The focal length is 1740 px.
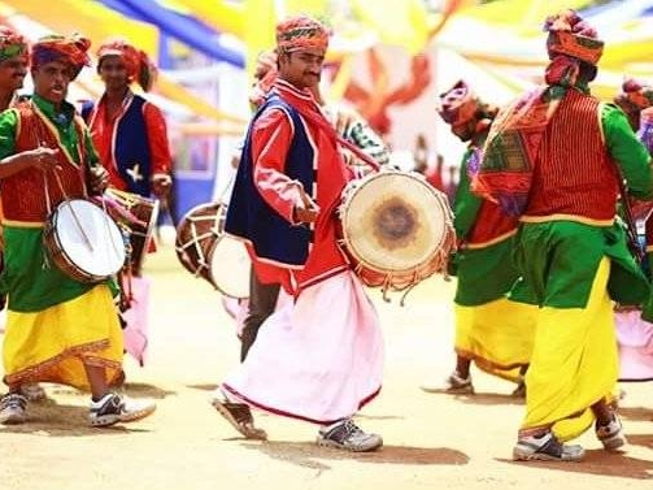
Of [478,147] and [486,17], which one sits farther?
[486,17]

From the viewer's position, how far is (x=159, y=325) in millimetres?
13422

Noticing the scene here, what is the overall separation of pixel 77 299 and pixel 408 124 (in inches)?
899

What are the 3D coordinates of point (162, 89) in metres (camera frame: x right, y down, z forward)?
(-2.03, -1.93, 21.61)

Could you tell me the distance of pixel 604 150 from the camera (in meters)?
7.07

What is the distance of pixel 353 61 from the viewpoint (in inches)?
1123

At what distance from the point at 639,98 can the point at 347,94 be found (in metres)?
20.9

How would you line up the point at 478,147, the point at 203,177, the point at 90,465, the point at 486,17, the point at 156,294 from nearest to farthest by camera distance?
the point at 90,465 < the point at 478,147 < the point at 156,294 < the point at 486,17 < the point at 203,177

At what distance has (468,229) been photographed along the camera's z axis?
9389 millimetres

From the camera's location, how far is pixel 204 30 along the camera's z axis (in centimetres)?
1965

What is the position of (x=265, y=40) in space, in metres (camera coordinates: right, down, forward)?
(-0.60, -1.99, 17.02)

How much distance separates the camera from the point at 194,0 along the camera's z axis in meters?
19.0

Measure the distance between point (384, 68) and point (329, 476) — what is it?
24160mm

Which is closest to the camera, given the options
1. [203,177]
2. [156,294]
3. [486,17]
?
[156,294]

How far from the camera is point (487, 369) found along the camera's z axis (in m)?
9.52

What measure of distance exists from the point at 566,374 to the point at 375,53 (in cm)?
2377

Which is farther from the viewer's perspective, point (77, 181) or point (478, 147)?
point (478, 147)

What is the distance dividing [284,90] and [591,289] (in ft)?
4.97

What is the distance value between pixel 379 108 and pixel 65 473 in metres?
23.7

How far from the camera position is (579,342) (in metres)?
7.05

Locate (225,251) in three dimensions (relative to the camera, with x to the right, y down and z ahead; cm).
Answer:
(-55, 4, 950)

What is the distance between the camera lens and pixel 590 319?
23.3 feet

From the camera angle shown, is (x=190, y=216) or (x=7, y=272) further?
(x=190, y=216)
